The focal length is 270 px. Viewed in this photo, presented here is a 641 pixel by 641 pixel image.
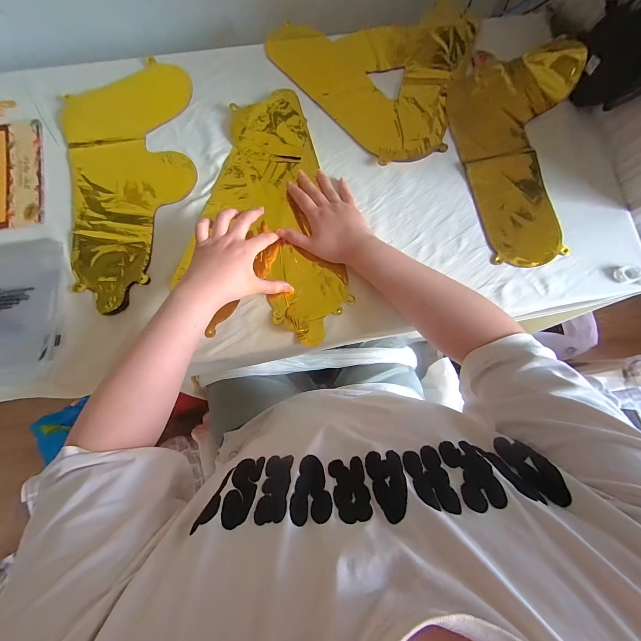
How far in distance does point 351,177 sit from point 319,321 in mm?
250

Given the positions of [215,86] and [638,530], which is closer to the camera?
[638,530]

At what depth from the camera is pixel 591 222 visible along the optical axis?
49.4 centimetres

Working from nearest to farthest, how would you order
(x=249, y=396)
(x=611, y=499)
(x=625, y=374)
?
1. (x=611, y=499)
2. (x=249, y=396)
3. (x=625, y=374)

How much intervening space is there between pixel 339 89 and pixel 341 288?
0.379m

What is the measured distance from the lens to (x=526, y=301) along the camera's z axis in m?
0.423

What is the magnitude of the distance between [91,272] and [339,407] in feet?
1.399

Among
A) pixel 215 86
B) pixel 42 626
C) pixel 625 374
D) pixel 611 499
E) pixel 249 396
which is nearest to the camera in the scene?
pixel 42 626

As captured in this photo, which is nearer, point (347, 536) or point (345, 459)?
point (347, 536)

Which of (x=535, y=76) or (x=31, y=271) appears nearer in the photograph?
(x=31, y=271)

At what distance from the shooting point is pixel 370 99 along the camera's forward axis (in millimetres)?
487

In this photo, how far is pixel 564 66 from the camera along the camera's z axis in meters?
0.467

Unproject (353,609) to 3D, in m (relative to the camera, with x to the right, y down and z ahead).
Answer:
(0.019, 0.163, 0.154)

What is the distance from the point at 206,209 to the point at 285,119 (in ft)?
0.677

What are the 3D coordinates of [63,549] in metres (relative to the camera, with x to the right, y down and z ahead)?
(-0.194, 0.172, 0.205)

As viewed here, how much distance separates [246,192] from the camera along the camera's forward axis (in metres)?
0.452

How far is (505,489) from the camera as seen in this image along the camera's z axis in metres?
0.207

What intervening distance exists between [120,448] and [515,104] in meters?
0.782

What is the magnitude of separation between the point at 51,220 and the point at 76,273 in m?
0.102

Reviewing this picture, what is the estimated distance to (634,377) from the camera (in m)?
0.737

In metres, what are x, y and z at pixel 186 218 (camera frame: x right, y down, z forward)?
(-0.216, -0.165, 0.438)

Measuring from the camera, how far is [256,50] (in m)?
0.500

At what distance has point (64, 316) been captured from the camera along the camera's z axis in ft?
1.311
